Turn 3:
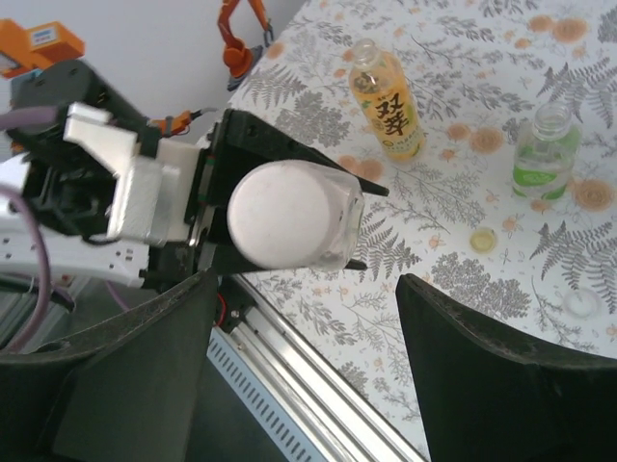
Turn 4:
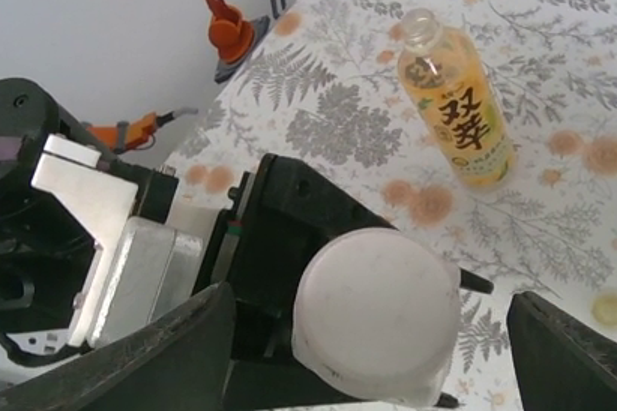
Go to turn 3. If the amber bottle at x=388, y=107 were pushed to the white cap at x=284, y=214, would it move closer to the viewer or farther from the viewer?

Closer.

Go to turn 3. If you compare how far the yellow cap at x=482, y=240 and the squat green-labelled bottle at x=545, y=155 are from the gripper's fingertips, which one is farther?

The yellow cap.

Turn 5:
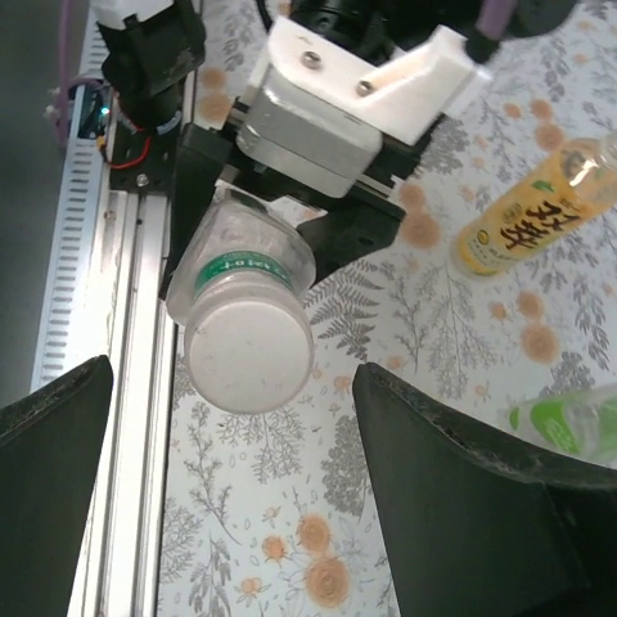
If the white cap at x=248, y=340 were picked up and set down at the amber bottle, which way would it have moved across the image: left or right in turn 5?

Right.

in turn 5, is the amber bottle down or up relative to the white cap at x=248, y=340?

Up.

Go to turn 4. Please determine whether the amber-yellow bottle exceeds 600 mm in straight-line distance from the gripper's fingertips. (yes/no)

No.

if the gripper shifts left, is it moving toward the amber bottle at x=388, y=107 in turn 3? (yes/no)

No.

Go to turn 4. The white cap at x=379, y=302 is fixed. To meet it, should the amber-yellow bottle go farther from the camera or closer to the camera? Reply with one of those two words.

Closer.

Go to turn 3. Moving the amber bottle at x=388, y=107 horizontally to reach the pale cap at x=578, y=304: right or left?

Right.

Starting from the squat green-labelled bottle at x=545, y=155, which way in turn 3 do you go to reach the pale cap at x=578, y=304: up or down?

Down.

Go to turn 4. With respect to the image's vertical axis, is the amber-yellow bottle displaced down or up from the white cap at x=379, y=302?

Up.

